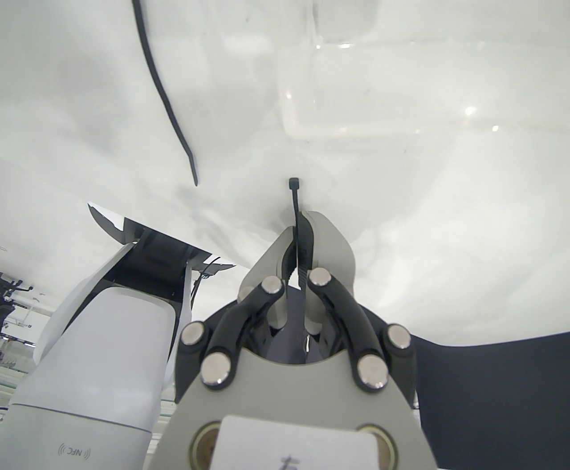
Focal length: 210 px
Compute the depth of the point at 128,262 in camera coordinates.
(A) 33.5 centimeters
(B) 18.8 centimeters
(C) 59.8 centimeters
(C)

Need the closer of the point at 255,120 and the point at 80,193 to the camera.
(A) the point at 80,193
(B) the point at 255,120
(B)

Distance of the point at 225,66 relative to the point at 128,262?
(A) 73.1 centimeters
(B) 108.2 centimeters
(A)

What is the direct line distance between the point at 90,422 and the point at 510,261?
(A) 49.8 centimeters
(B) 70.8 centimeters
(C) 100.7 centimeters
(A)

